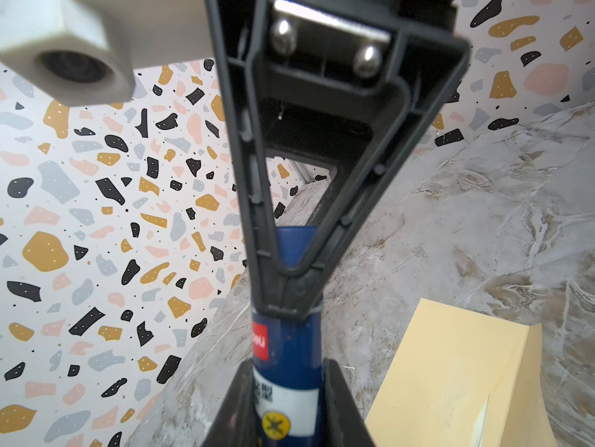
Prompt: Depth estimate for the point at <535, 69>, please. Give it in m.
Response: Estimated at 0.479m.

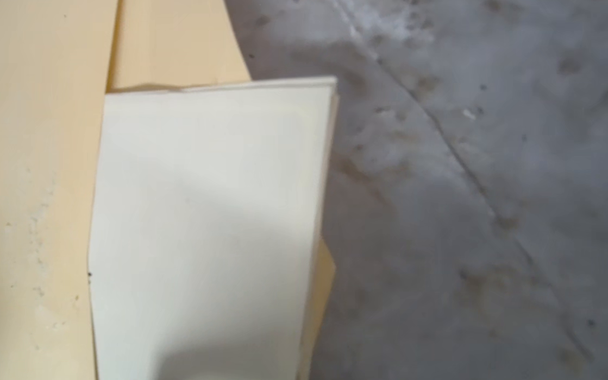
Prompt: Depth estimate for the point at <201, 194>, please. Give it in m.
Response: Estimated at 0.088m.

